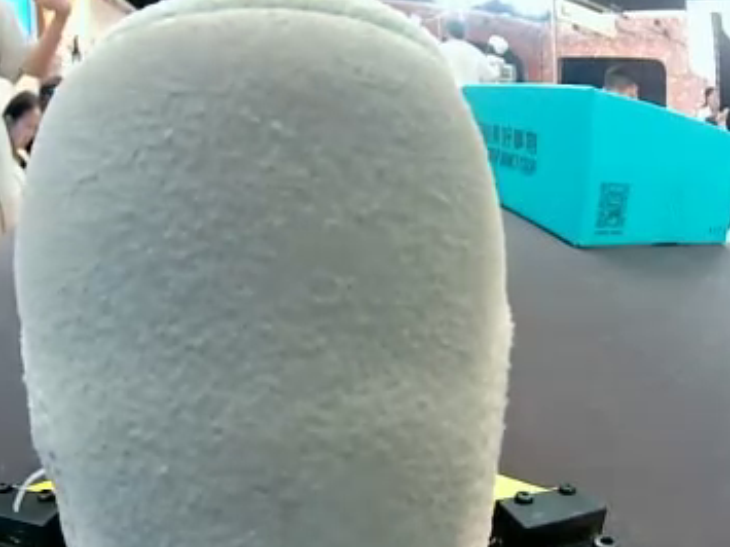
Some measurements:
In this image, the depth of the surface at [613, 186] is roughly 34.3 cm.
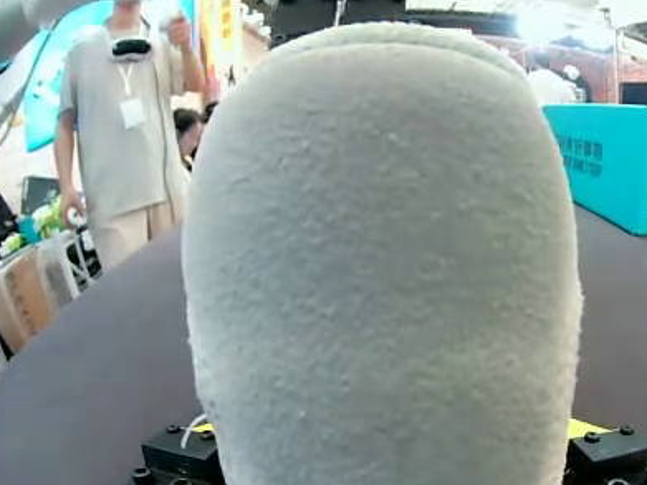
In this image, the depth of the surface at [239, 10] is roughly 442.5 cm.
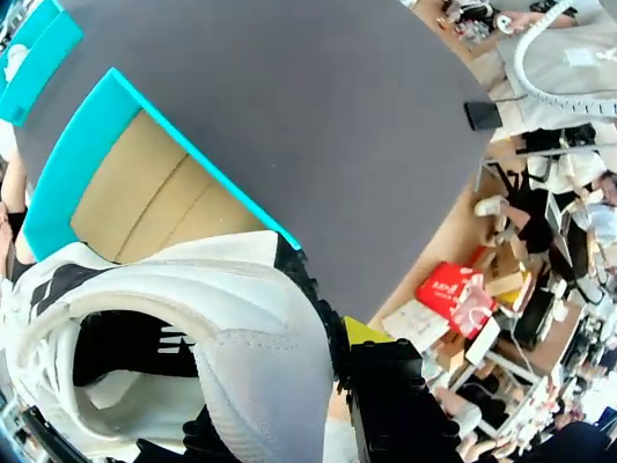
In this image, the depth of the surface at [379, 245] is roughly 44.1 cm.
